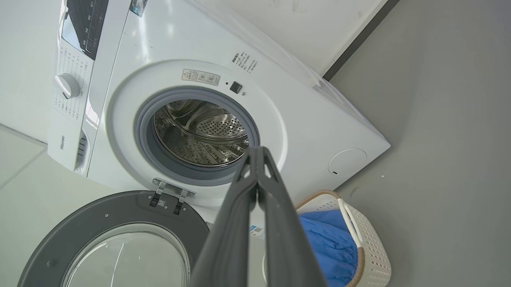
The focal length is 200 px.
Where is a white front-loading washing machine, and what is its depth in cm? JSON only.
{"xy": [185, 91], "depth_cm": 45.8}
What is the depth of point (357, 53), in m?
0.945
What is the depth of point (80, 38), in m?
0.382
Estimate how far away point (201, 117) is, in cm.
94.4
